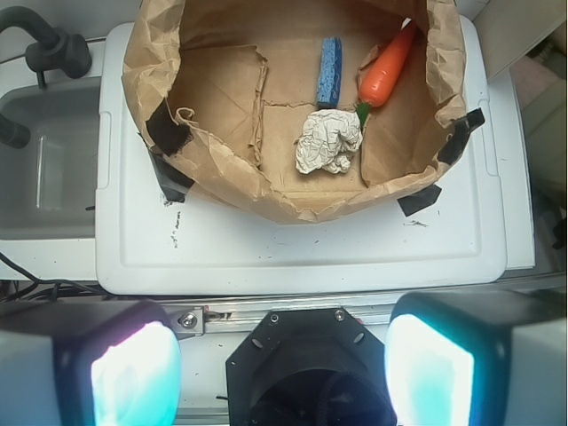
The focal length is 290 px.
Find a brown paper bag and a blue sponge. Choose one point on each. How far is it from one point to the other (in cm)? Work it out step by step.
Brown paper bag: at (222, 73), depth ≈ 30.0 cm
Blue sponge: at (330, 73), depth ≈ 27.5 cm
Gap in the image plane ≈ 10.8 cm
Depth gap = 30.0 − 27.5 = 2.5 cm
Total distance = √(gap in the image plane² + depth gap²) = √(10.8² + 2.5²) = 11.1 cm
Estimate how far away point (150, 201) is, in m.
0.294
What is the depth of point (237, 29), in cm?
29.7
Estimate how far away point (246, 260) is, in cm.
28.7
